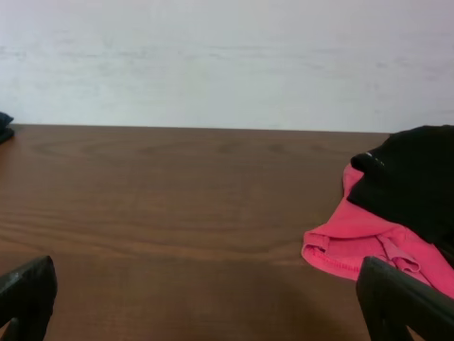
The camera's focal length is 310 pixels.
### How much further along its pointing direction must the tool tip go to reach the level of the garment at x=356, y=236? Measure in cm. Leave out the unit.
20.1

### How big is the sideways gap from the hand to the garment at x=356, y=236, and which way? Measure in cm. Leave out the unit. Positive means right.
16.3

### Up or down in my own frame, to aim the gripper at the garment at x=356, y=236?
down

